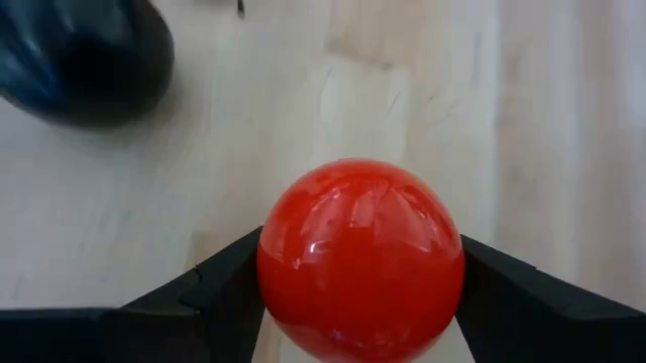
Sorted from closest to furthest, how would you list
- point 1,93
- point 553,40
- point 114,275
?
point 1,93, point 114,275, point 553,40

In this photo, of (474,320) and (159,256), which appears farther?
(159,256)

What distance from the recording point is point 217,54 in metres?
0.148

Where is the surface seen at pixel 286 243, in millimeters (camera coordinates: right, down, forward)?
(-9, 13, 73)

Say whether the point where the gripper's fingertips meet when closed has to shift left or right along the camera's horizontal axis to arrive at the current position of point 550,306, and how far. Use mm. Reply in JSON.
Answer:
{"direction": "right", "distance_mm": 31}

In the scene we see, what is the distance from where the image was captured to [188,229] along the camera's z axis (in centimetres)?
13.3

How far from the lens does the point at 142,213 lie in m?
0.132

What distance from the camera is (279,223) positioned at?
76mm

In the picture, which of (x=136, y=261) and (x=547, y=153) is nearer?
(x=136, y=261)

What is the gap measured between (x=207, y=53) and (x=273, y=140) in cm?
5.0

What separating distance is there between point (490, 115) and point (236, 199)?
0.127 meters

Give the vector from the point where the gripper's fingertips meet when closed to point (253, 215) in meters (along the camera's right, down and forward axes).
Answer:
(-0.040, -0.006, 0.028)

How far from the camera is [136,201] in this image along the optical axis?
133 mm

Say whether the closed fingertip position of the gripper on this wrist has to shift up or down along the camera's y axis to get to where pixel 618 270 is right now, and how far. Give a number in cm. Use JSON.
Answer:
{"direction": "down", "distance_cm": 2.2}

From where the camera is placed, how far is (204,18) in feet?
0.492

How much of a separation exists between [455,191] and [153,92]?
0.131m

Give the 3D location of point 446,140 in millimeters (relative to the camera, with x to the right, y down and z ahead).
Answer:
(57, -21, 155)

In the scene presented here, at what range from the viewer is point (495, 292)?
0.075 metres

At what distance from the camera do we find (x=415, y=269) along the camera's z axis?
6.8cm

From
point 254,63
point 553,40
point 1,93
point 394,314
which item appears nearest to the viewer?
point 394,314

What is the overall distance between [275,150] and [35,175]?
9.5cm

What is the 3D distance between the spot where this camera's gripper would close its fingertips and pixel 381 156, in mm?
53

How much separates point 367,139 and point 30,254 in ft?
0.470

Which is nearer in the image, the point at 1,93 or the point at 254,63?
the point at 1,93

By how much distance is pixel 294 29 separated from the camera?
15.5 cm

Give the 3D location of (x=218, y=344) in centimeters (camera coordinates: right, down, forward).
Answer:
(-2.1, 3.2, 6.5)

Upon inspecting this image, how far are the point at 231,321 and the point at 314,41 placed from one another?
0.130 metres
